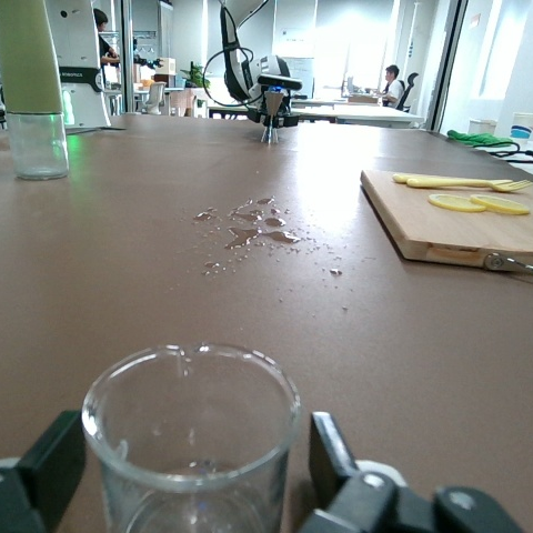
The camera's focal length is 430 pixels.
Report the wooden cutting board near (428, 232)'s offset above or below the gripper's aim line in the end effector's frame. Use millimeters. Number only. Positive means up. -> 67
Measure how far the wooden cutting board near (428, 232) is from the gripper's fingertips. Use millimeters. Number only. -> 278
